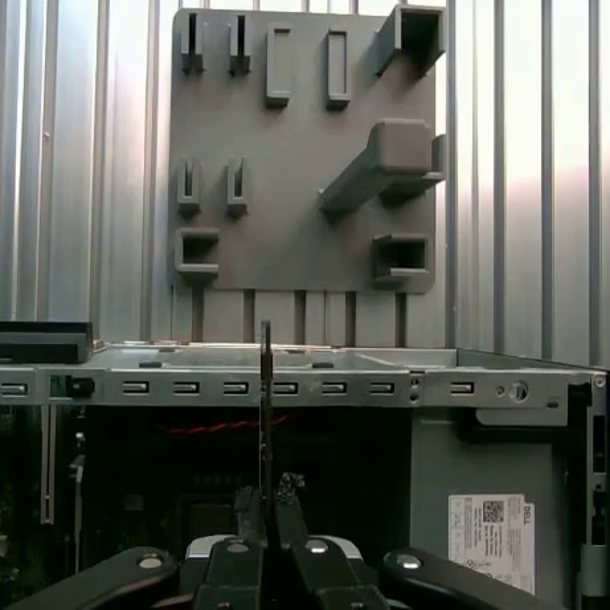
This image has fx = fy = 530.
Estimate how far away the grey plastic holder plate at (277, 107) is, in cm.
41.6
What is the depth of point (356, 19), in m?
0.410
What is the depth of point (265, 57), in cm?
40.5
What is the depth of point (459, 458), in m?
0.251
